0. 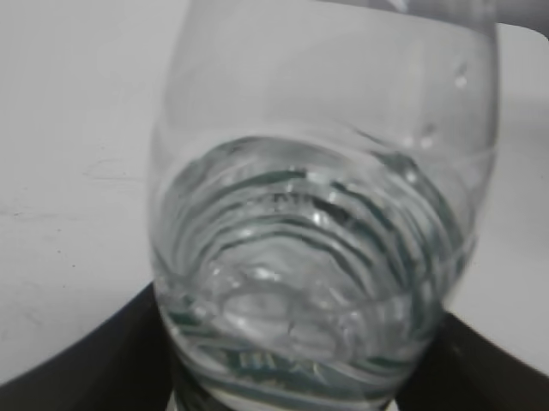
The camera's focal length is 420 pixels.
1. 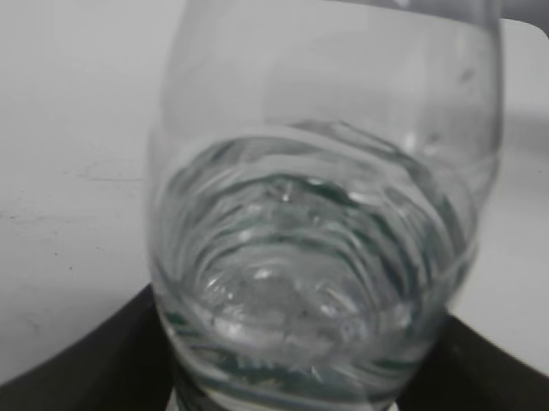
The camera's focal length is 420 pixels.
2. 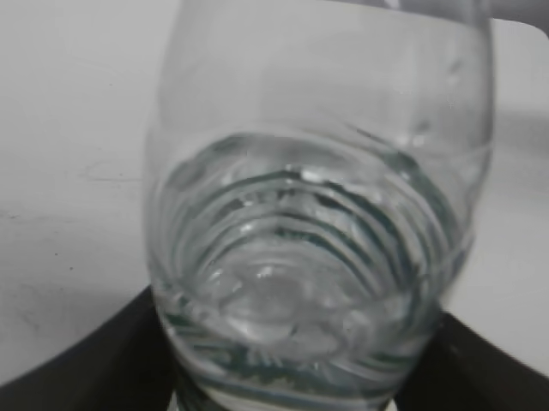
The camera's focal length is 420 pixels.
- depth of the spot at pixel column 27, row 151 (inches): 10.4
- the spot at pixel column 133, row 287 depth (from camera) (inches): 7.5
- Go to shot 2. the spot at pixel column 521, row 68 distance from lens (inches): 15.3
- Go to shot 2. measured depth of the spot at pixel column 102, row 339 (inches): 3.1
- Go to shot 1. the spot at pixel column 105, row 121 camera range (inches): 11.6
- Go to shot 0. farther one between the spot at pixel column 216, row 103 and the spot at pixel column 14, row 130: spot at pixel column 216, row 103
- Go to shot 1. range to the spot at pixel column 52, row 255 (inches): 8.0
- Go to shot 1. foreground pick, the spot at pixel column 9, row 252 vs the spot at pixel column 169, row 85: spot at pixel column 9, row 252
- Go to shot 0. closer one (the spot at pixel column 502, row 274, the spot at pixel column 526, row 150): spot at pixel column 502, row 274
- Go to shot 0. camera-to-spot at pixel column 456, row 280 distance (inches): 8.0
